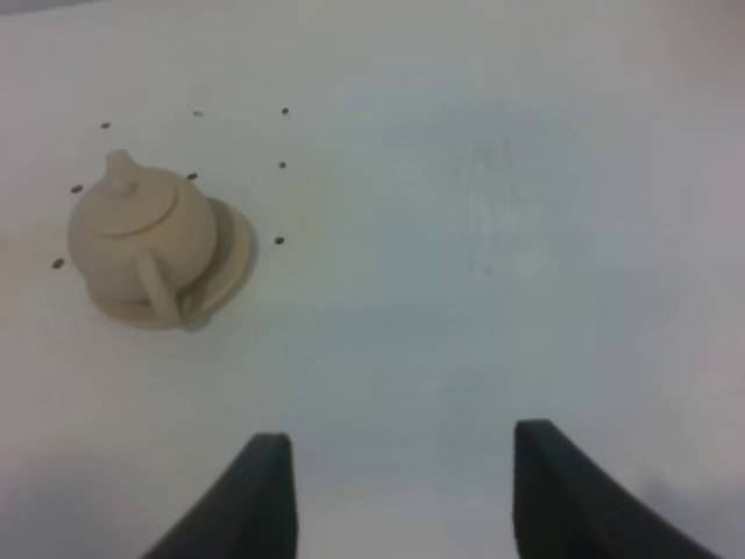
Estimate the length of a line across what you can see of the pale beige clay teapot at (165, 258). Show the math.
True size ≈ 10.4 cm
Opposite edges: (78, 201), (225, 297)
Size in the image = √((225 - 78)² + (297 - 201)²) = 176 px
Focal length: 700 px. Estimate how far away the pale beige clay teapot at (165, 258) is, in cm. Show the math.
Depth = focal length × true size / size in the image = 700 × 10.4 / 176 = 41.4 cm
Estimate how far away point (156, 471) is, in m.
0.41
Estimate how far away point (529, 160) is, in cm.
50.3
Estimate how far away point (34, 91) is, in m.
0.65
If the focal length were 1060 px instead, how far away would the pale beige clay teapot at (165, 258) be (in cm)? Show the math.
Depth = focal length × true size / size in the image = 1060 × 10.4 / 176 = 62.6 cm
